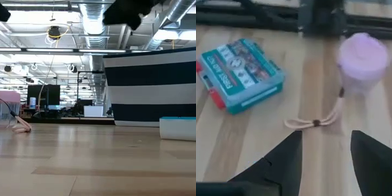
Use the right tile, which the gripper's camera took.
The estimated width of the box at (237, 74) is 13 centimeters.
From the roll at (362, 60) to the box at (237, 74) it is 23 centimeters.
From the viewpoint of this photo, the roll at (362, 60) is 38 centimeters away.
